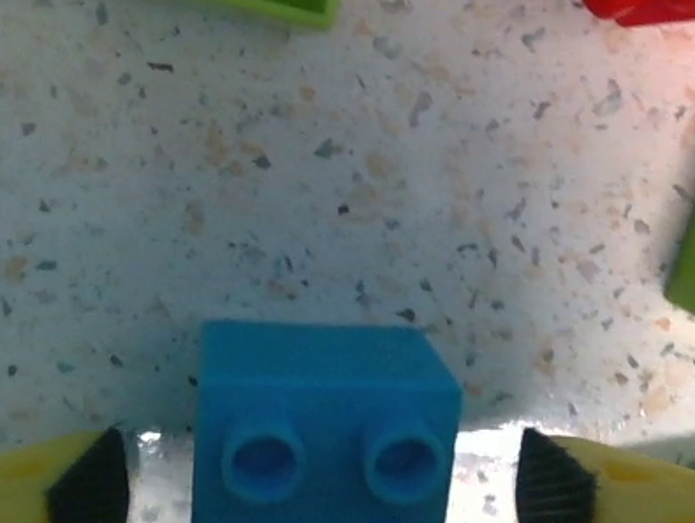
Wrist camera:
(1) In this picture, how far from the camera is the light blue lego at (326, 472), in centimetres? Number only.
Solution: 8.2
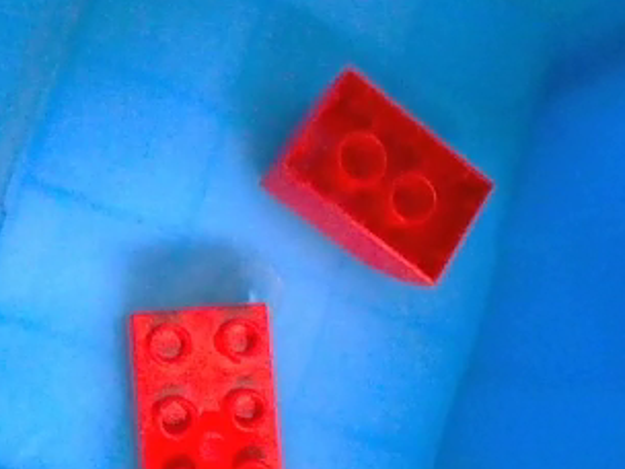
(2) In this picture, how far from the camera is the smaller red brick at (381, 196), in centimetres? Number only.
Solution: 19.6
